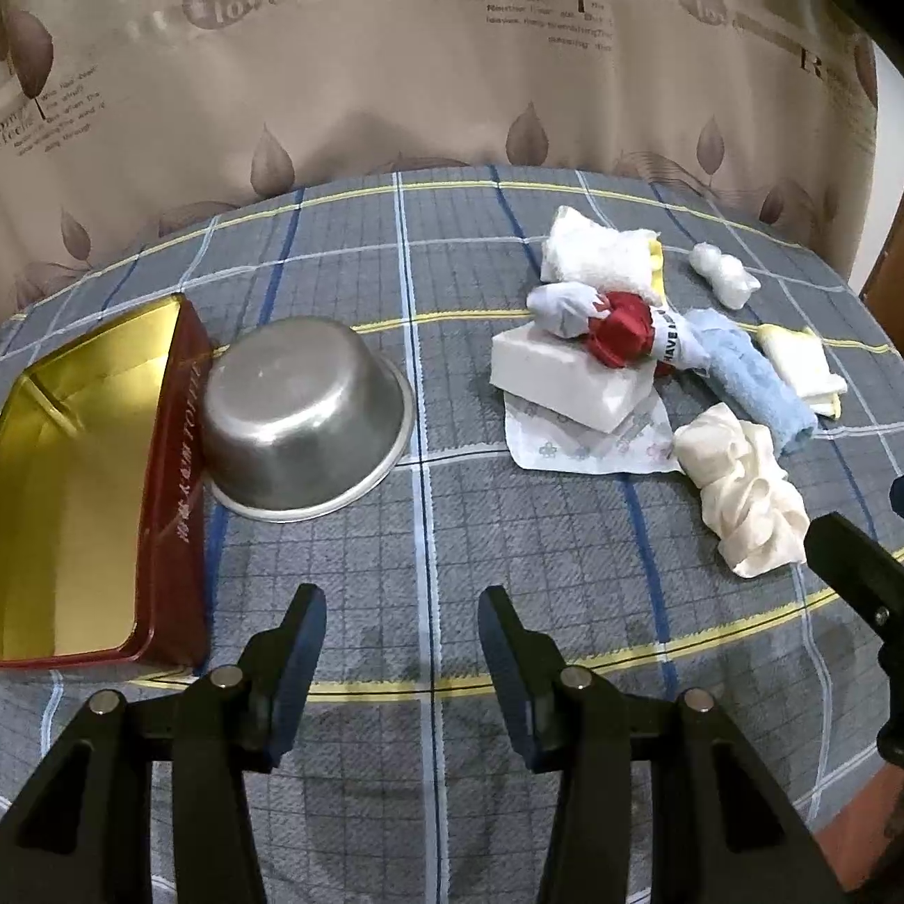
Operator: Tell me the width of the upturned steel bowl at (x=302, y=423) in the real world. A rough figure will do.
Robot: 11 cm
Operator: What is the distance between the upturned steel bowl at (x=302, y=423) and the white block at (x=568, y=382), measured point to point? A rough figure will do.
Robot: 12 cm
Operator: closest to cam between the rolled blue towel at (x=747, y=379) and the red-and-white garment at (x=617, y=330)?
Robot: the red-and-white garment
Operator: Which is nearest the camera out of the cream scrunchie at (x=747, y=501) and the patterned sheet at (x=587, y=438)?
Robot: the cream scrunchie
